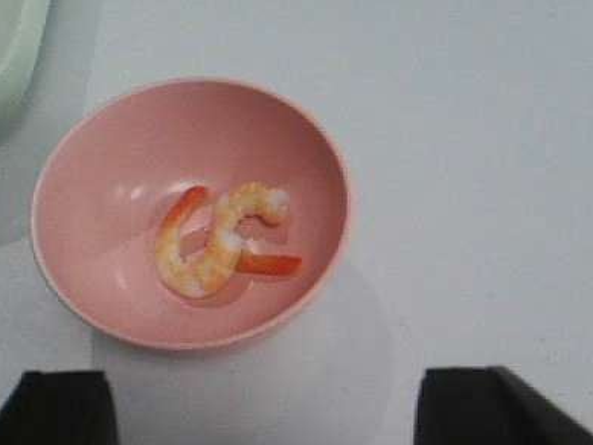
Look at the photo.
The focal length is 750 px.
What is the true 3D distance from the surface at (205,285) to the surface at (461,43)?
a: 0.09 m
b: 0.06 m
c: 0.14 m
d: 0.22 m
d
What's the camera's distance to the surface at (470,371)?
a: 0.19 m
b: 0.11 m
b
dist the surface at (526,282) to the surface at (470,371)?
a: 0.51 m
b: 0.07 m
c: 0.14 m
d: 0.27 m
d
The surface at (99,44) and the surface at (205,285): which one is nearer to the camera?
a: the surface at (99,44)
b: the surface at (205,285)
b
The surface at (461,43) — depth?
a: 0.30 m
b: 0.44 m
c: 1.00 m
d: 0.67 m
b
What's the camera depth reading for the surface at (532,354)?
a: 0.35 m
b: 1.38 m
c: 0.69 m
a
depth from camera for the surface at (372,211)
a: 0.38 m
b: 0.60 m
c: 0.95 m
a
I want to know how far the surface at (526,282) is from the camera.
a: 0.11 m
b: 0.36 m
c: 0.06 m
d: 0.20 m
b
